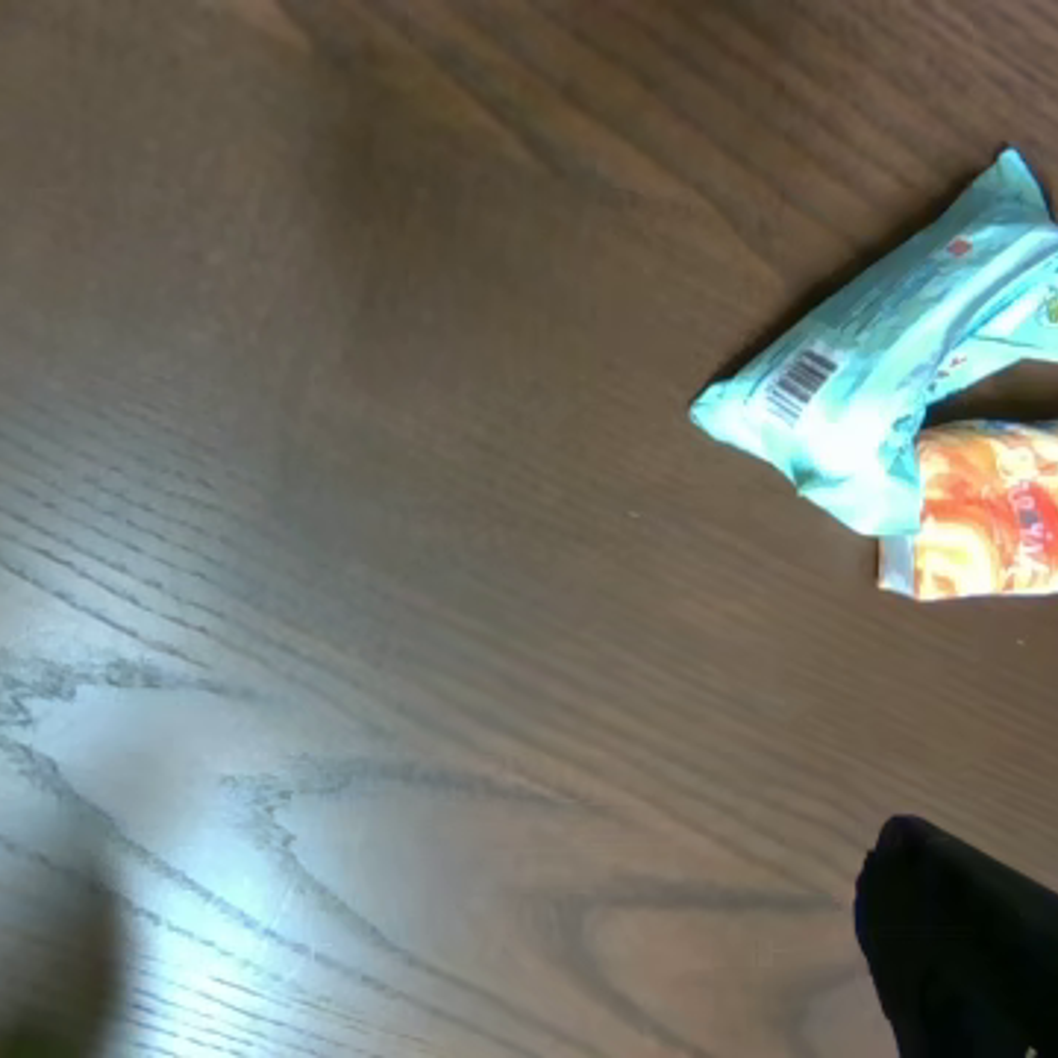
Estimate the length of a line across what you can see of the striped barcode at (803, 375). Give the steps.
Actual size ~ 2.2 cm
Edges: (776, 413), (821, 351)
Apparent size = sqrt((821 - 776)**2 + (413 - 351)**2) = 77 px
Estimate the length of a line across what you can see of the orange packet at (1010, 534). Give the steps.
Actual size ~ 5.2 cm
Edges: (1006, 425), (1013, 595)
Apparent size = sqrt((1013 - 1006)**2 + (595 - 425)**2) = 170 px
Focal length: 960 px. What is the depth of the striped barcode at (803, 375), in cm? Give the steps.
Depth = focal length * actual size / apparent size = 960 * 2.2 / 77 = 27.4 cm
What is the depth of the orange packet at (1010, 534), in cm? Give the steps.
Depth = focal length * actual size / apparent size = 960 * 5.2 / 170 = 29.4 cm
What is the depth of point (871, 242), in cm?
30.0
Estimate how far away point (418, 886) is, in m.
0.32
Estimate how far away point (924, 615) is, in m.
0.33
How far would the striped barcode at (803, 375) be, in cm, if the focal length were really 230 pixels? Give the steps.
Depth = focal length * actual size / apparent size = 230 * 2.2 / 77 = 6.6 cm
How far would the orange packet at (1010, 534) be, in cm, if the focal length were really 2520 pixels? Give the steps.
Depth = focal length * actual size / apparent size = 2520 * 5.2 / 170 = 77.1 cm
